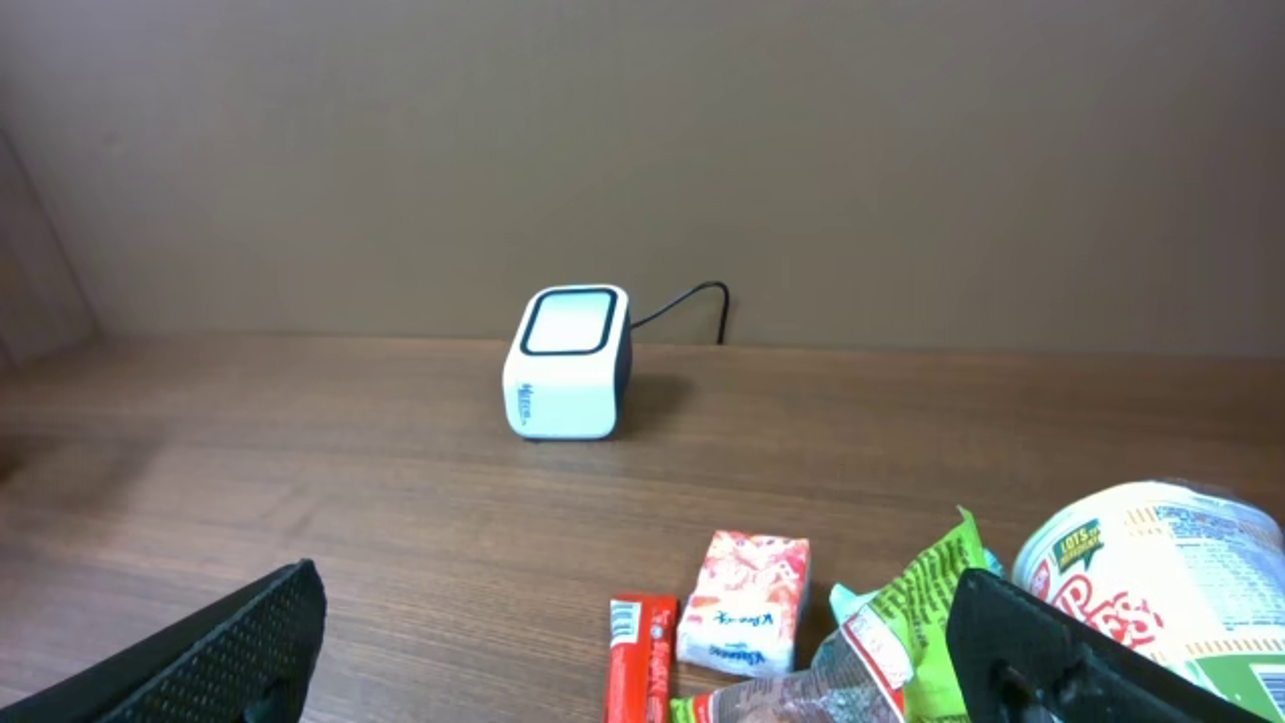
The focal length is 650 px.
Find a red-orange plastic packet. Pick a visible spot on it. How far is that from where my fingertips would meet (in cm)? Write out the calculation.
Where the fingertips would meet: pixel (634, 599), depth: about 9.5 cm
Red-orange plastic packet: pixel (645, 613), depth: about 32.6 cm
Forward = object depth - fingertip depth = 32.6 - 9.5 = 23.1 cm
Right of the fingertips: about 0.5 cm
Down from the fingertips: about 9.2 cm
Total distance = sqrt(forward^2 + right^2 + down^2) = sqrt(23.1^2 + 0.5^2 + 9.2^2) = 24.9 cm
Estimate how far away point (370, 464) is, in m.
0.503
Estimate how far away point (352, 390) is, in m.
0.632
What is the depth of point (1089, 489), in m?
0.394
